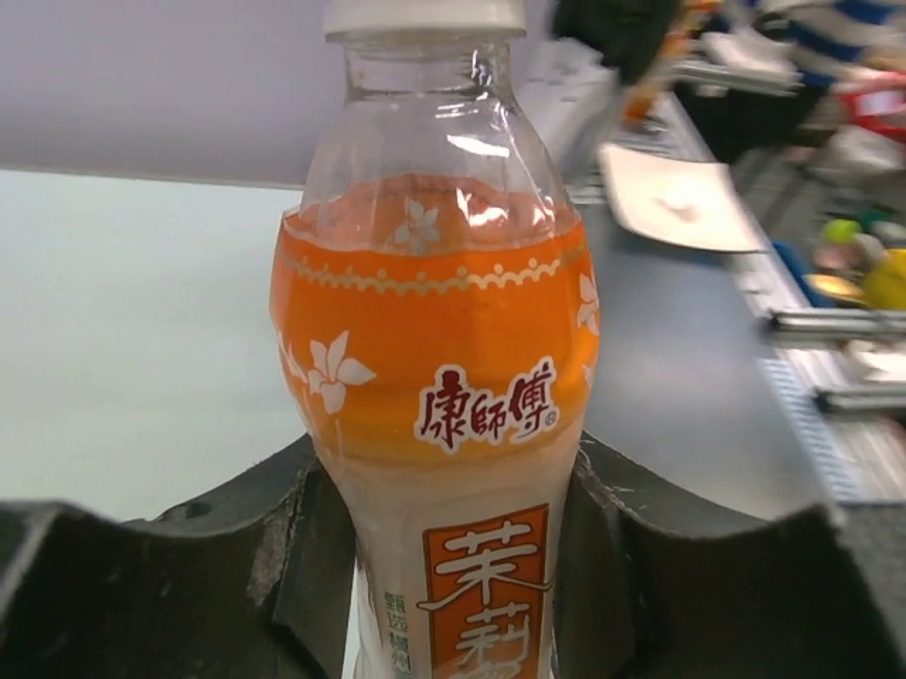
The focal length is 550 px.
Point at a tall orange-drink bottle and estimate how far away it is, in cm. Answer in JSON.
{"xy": [435, 296], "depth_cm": 8.0}
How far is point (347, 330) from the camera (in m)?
0.084
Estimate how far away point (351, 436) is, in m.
0.088
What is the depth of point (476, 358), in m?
0.081
